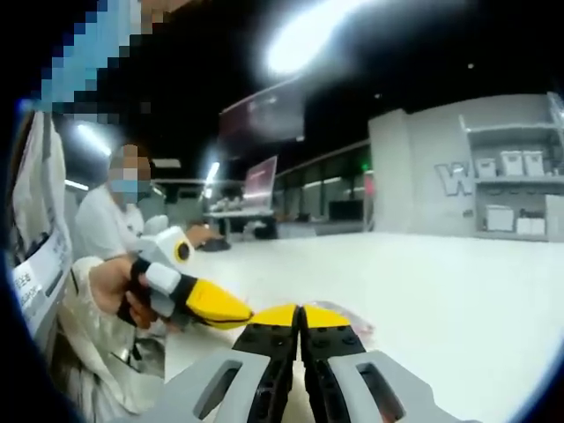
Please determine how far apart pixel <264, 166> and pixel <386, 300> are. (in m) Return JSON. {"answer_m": 0.779}
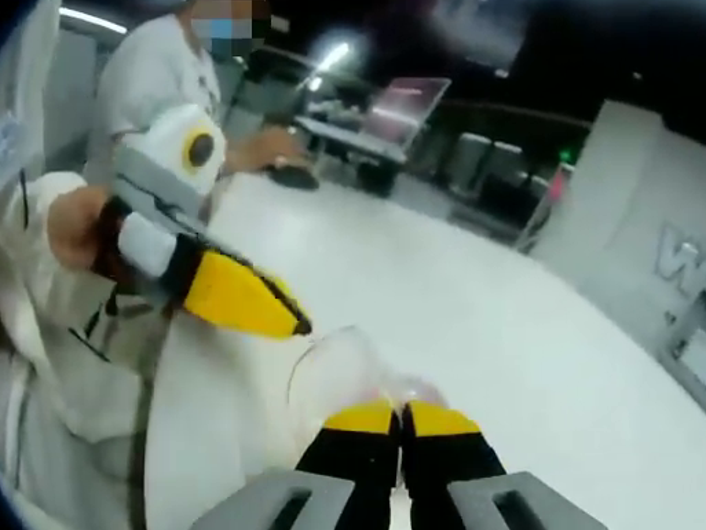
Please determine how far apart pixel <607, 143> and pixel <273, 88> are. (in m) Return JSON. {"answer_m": 3.959}
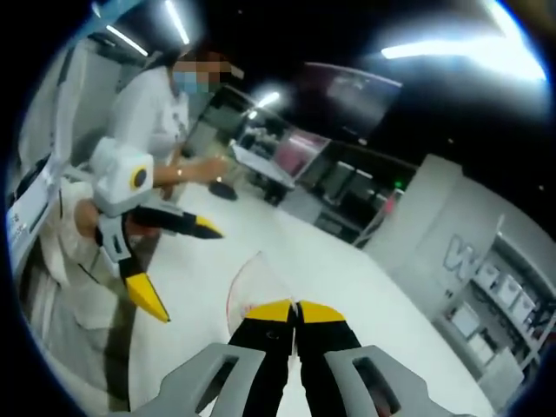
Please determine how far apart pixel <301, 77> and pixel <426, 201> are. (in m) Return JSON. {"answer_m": 2.445}
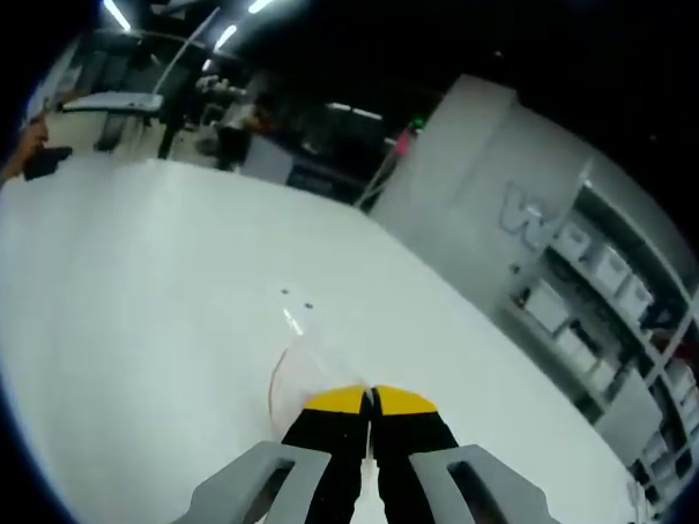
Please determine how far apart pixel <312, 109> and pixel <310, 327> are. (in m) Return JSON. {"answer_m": 3.661}
